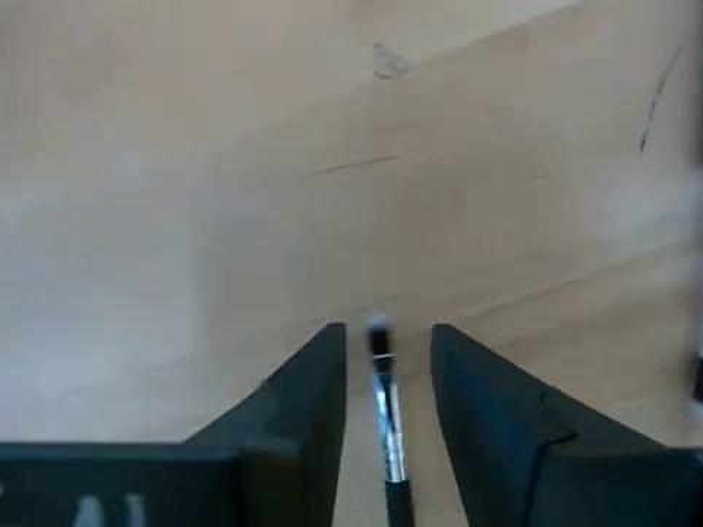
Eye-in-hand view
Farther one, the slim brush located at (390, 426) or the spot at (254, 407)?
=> The slim brush located at (390, 426)
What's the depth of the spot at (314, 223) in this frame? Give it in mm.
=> 103 millimeters
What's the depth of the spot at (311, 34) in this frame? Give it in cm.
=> 9.7 centimeters
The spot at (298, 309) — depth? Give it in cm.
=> 10.6 centimeters
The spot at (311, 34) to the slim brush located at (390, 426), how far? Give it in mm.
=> 87 millimeters
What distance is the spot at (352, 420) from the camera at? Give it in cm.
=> 11.0 centimeters
